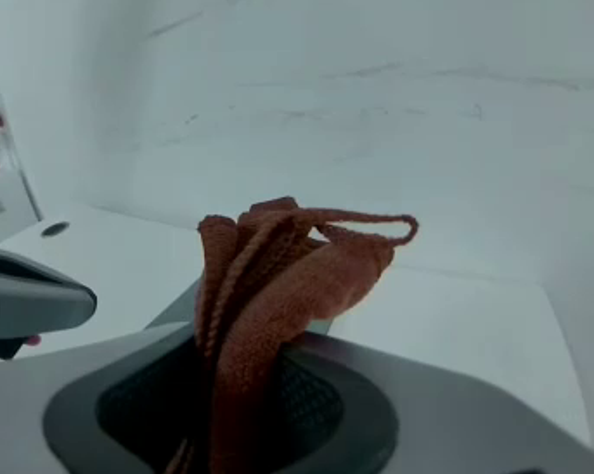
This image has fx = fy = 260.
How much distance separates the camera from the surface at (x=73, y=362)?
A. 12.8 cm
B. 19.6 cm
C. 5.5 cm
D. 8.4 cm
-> C.
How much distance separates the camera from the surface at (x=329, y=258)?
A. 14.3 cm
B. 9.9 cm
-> B.
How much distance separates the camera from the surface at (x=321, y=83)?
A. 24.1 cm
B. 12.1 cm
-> A.
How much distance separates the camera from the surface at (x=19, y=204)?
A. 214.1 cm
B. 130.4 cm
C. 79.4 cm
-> C.
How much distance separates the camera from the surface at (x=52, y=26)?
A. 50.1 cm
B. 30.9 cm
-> B.
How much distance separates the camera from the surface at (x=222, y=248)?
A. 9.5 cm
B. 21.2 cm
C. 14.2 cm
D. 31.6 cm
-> A.
